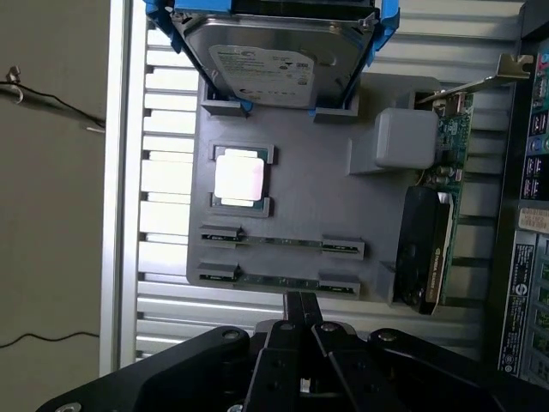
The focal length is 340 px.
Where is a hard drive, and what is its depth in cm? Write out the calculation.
Pixel: (294, 53)
Endpoints: (187, 54), (373, 54)
Size in pixels = 373 − 187 = 186 px
Physical size ≈ 11.0 cm
Depth = focal length × physical size / size in pixels = 340 × 11.0 / 186 = 20.1 cm
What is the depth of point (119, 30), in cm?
31.2
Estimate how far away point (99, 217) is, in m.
1.28
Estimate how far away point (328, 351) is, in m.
0.09
